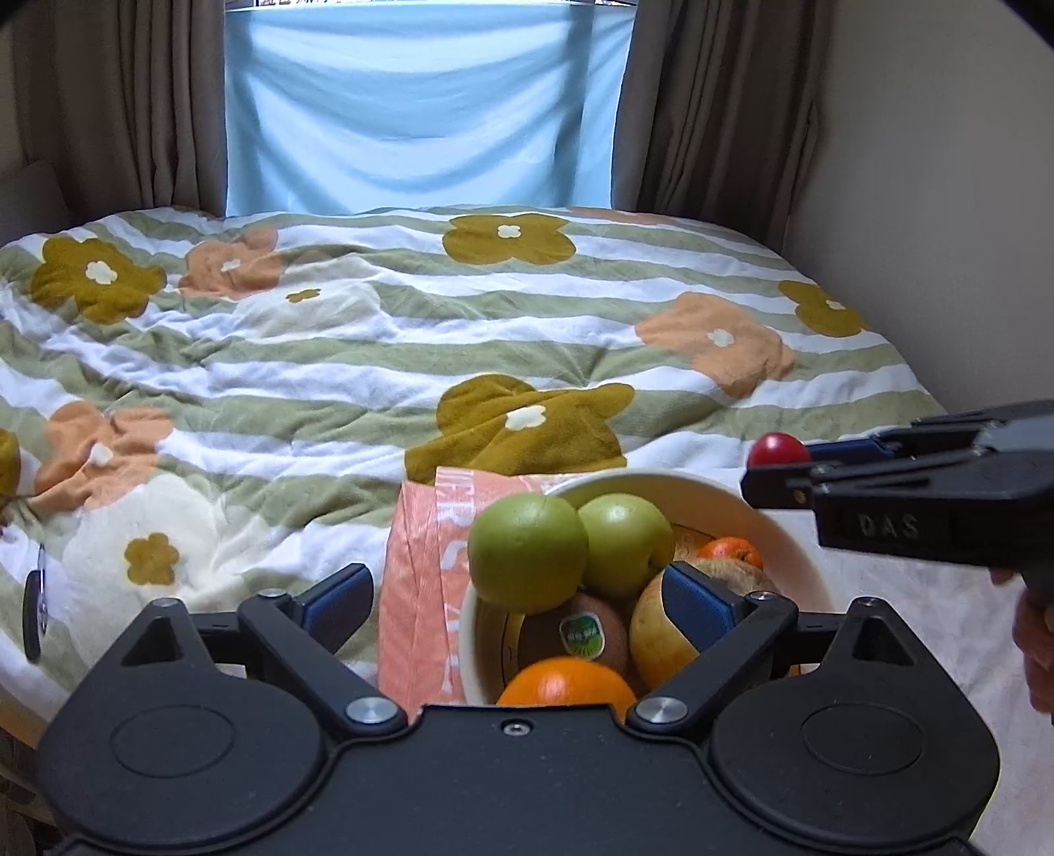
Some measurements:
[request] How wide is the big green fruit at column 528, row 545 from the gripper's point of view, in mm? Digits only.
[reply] 49
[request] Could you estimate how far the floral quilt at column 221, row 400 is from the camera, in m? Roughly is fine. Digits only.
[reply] 0.62
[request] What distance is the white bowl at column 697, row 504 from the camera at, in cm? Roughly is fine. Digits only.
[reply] 27
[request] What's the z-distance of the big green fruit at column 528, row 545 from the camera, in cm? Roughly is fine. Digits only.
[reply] 19
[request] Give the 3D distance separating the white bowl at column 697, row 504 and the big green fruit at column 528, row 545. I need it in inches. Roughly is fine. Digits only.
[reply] 5
